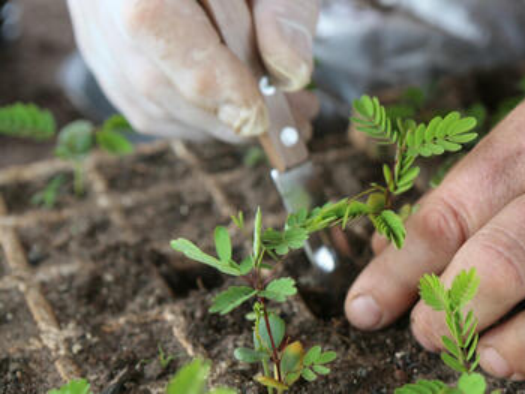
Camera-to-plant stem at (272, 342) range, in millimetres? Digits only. 372
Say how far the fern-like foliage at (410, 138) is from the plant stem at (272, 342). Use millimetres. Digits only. 98
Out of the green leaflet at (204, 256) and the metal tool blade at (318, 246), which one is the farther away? metal tool blade
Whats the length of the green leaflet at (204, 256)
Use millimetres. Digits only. 28
